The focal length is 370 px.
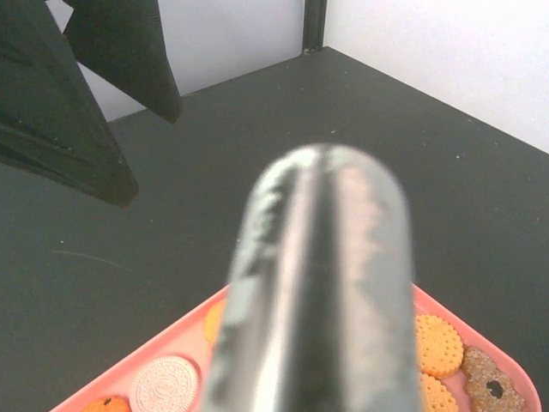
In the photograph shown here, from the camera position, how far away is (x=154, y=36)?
202mm

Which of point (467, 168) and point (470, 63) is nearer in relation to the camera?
point (467, 168)

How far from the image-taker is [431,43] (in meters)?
0.532

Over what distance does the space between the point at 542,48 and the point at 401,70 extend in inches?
8.20

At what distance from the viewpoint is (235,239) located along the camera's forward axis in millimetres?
350

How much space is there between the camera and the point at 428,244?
346 mm

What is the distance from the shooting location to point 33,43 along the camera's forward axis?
0.113 metres

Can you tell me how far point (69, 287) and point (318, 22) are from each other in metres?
0.590

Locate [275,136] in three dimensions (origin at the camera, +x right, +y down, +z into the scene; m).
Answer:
(0.003, -0.086, 0.466)

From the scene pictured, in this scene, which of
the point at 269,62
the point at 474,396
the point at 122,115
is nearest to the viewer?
the point at 474,396

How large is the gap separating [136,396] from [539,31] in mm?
554

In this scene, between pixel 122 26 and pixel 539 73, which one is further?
pixel 539 73

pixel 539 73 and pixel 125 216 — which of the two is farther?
pixel 539 73

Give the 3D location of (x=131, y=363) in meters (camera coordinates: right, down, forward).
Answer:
(-0.098, 0.108, 0.261)

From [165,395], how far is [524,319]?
0.928ft

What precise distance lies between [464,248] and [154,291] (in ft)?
0.926

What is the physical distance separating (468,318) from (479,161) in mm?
224

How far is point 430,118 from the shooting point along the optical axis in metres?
0.501

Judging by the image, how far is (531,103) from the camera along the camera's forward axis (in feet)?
1.510

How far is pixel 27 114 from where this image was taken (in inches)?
4.95

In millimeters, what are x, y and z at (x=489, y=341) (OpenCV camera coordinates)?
(168, 106, 278)

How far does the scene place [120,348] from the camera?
0.277m

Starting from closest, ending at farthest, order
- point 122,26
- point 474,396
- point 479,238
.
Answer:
point 122,26, point 474,396, point 479,238
